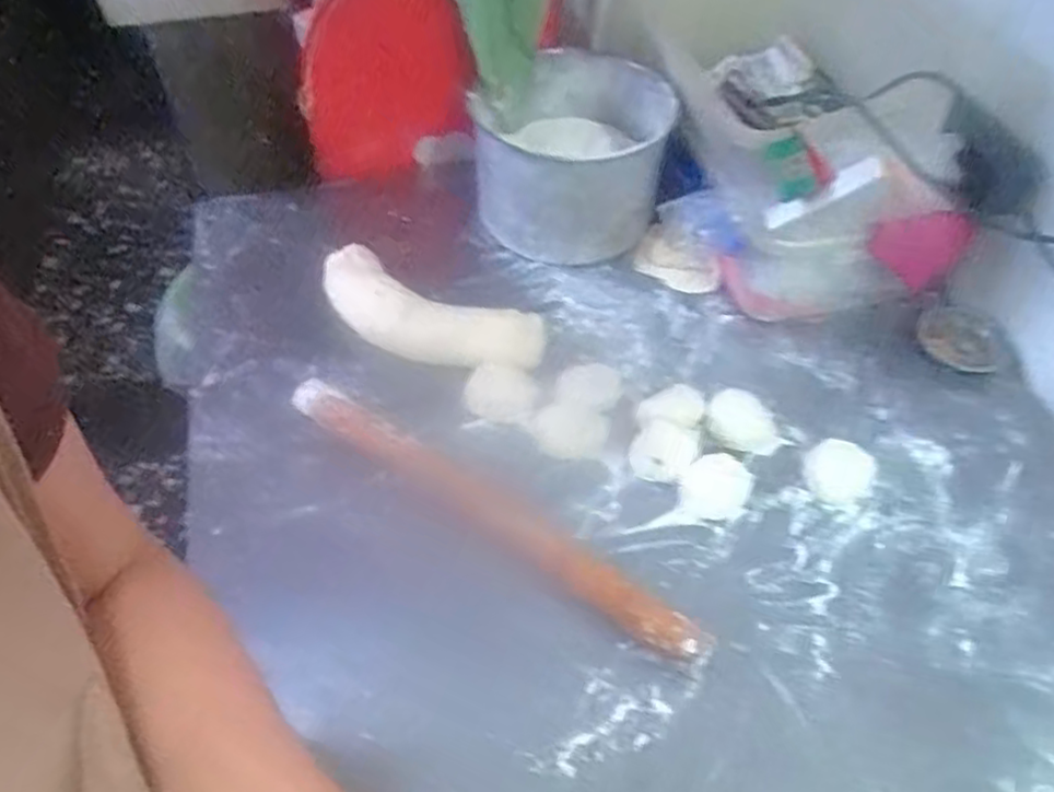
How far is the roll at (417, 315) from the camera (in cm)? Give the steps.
Endpoints: (323, 278), (540, 362)
Physical span: about 23.1 cm
Span in pixels = sqrt((540 - 323)^2 + (362 - 278)^2) = 233 px
Focal length: about 770 px
Distance from the camera = focal length * physical span / span in pixels = 770 * 23.1 / 233 = 76.3 cm
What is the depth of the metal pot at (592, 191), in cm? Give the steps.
Endpoints: (573, 47), (573, 265)
Physical span: about 23.9 cm
Span in pixels = 265 - 47 = 218 px
Distance from the camera = focal length * physical span / span in pixels = 770 * 23.9 / 218 = 84.4 cm
